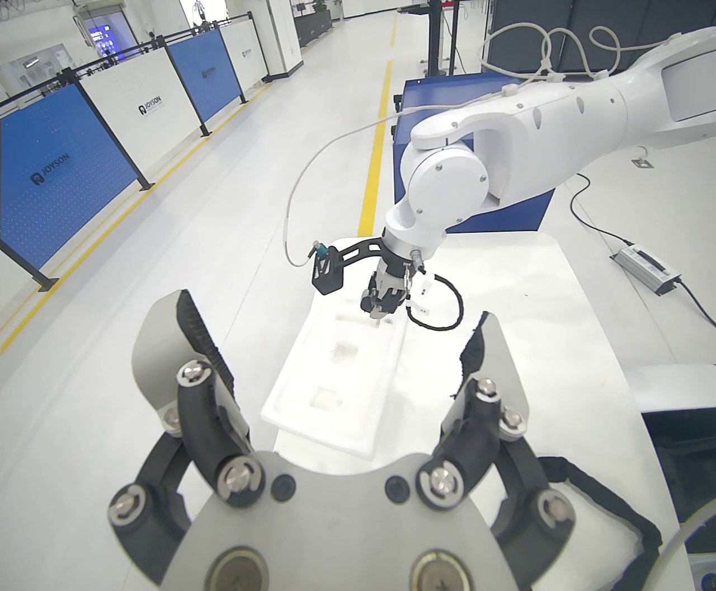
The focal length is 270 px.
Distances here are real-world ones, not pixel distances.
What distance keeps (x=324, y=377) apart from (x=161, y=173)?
3.778m

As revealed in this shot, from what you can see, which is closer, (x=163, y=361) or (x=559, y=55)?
(x=163, y=361)

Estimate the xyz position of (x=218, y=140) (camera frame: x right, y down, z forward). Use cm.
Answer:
(-165.8, -212.7, 347.1)

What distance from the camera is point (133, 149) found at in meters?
2.738

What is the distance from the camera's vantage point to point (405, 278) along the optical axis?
14.29 inches

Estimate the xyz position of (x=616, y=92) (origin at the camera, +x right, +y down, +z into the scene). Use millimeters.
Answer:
(273, -208, 235)

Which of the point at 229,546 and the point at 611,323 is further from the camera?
the point at 611,323

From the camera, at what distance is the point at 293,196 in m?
2.198

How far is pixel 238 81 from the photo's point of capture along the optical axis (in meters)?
4.390

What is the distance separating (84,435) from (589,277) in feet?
8.382

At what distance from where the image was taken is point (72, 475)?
41.09 inches

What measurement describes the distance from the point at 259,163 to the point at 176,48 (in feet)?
7.183

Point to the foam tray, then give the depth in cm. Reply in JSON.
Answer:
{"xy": [336, 380], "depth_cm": 48.6}

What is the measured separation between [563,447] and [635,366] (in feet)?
3.347

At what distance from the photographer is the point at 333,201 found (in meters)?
2.057

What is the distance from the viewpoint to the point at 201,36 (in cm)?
348.7

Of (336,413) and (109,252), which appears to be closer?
(336,413)

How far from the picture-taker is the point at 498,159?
0.276 metres
